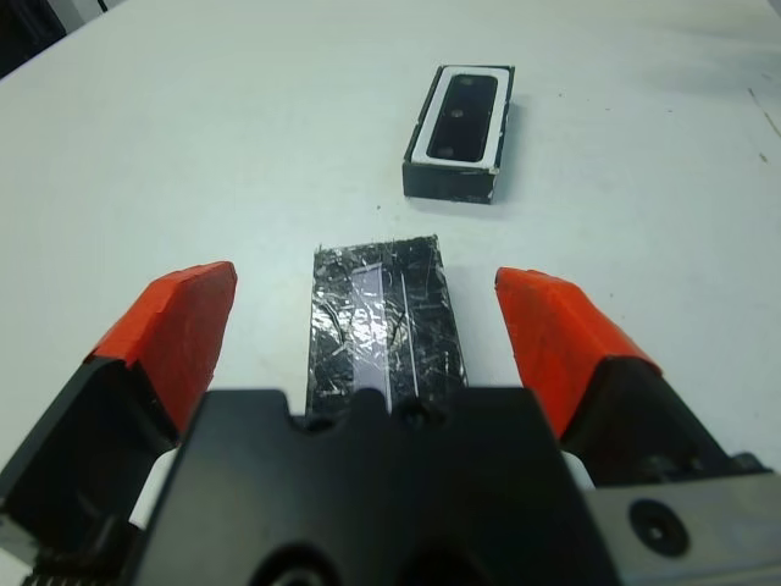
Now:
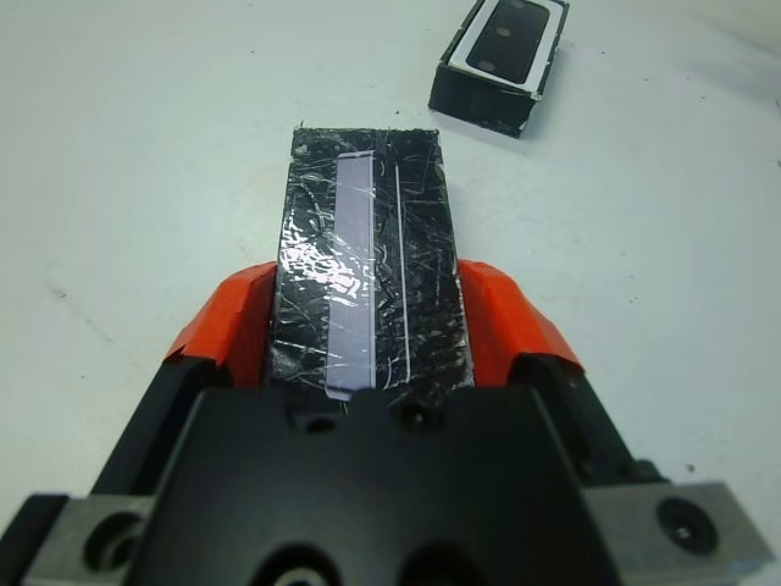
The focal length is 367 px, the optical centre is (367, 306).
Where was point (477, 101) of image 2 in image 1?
[445, 183]
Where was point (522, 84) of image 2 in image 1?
[480, 161]
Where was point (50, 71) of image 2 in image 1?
[94, 239]
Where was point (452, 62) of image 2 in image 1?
[414, 159]
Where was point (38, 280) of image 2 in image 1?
hidden
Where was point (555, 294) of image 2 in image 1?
hidden
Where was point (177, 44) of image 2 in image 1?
[190, 192]
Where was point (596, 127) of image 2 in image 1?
[564, 173]
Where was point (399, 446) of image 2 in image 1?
on the gripper
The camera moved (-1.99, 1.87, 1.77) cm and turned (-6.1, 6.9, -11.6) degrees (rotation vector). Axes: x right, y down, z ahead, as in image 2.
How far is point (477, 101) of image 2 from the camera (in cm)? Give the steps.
Same point in image 1: (445, 183)
Lens distortion: small
With the camera's turn undone = (445, 183) rotated by (6.1, -6.9, 11.6) degrees = (430, 156)
Disparity in y = 156 - 101 = 55 px
Pixels from centre = 156 - 306 = -150 px
Depth = (focal length * move down - pixels from centre * move ahead) / disparity = (367 * 1.87 - (-150) * 1.77) / 55 = (686.29 - (-265.5)) / 55 = 951.79 / 55 = 17.3 cm
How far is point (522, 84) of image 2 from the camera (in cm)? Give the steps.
Same point in image 1: (480, 161)
Lens distortion: small
With the camera's turn undone = (480, 161) rotated by (6.1, -6.9, 11.6) degrees = (468, 142)
Disparity in y = 142 - 84 = 58 px
Pixels from centre = 142 - 306 = -164 px
Depth = (focal length * move down - pixels from centre * move ahead) / disparity = (367 * 1.87 - (-164) * 1.77) / 58 = (686.29 - (-290.28)) / 58 = 976.57 / 58 = 16.8 cm
